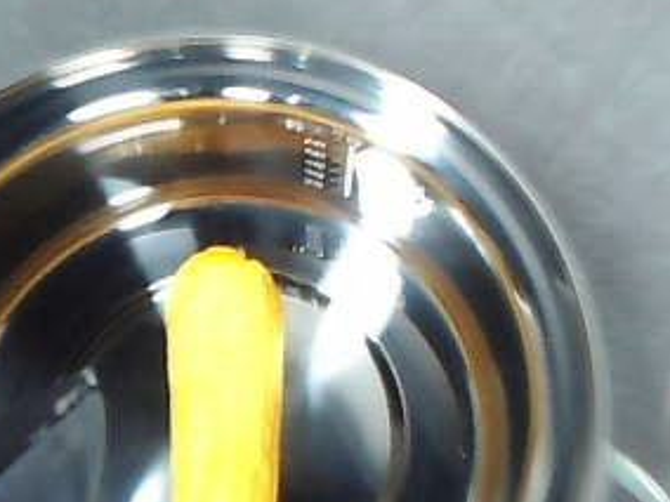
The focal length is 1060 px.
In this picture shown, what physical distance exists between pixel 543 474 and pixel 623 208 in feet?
0.63

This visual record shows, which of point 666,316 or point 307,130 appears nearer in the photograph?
point 307,130

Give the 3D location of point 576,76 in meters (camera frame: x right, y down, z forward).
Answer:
(0.115, -0.083, 0.497)

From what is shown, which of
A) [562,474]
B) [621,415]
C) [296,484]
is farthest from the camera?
[621,415]

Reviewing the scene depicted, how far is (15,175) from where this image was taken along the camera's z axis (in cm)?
33.9

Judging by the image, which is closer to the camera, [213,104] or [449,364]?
[213,104]

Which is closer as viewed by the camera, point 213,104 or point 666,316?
point 213,104

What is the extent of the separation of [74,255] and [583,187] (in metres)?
0.23

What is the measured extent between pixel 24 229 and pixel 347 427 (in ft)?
0.45

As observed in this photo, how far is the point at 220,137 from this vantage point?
1.168ft

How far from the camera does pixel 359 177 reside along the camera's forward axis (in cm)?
34.8

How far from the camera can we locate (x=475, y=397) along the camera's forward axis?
36.5 centimetres

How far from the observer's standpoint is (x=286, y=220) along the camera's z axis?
38.0 cm

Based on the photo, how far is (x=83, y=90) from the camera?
13.28 inches

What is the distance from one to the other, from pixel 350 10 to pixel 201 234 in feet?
0.57

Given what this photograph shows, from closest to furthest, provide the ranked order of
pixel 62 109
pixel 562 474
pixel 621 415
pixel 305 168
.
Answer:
pixel 562 474 < pixel 62 109 < pixel 305 168 < pixel 621 415

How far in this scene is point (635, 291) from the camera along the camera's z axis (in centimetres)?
46.3

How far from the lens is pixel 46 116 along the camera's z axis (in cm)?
33.6

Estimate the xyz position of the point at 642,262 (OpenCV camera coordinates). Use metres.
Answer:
(0.137, 0.005, 0.467)

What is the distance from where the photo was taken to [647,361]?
453 mm

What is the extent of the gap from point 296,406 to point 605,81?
22.2 cm

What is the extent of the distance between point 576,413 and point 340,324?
108mm

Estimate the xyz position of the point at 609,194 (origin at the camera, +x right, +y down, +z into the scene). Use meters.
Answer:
(0.125, -0.026, 0.478)
